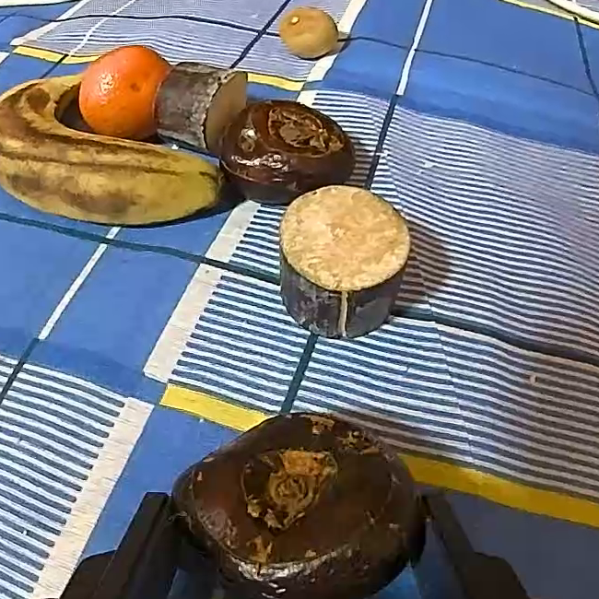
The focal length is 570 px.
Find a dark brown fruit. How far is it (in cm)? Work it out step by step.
Location: (307, 515)
Endpoints: (218, 570), (396, 457)
Apparent size = √((396 − 218)² + (570 − 457)²) = 211 px
Physical size ≈ 4.2 cm
Depth = focal length × physical size / apparent size = 570 × 4.2 / 211 = 11.3 cm
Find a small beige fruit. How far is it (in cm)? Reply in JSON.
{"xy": [307, 29], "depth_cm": 22.8}
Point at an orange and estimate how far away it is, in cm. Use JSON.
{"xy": [118, 87], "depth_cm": 18.4}
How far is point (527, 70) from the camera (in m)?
0.24
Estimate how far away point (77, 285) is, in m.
0.17
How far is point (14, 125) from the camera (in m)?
0.18
